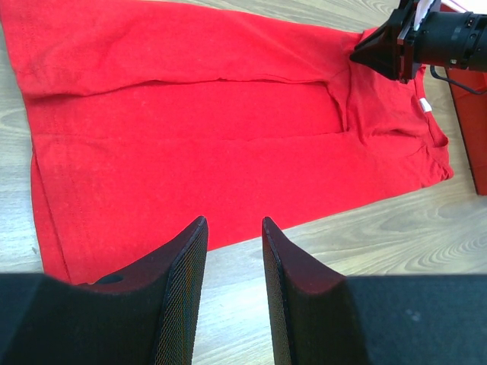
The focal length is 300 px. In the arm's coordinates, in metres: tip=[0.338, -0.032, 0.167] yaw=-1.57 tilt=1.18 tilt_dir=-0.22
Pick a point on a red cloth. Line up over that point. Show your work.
Red cloth: pixel (173, 113)
Where the gripper would land: (163, 240)
Error right in the image ≈ 0.001 m
Error up in the image ≈ 0.128 m
Image right, in the arm's axes = (cos(yaw), sin(yaw)) = (cos(-1.57), sin(-1.57)) = (0.001, -1.000)
Image up, in the arm's axes = (-sin(yaw), cos(yaw)) = (1.000, 0.001)
Move = error right × image right + error up × image up = 0.001 × (0.001, -1.000) + 0.128 × (1.000, 0.001) = (0.128, -0.001) m
Target = tip + move = (0.338, -0.032) + (0.128, -0.001) = (0.466, -0.033) m
Length of the move = √(0.128² + (-0.001)²) = 0.128 m
Lined up before the move (within 0.02 m)? 0.128 ≥ 0.02, so no
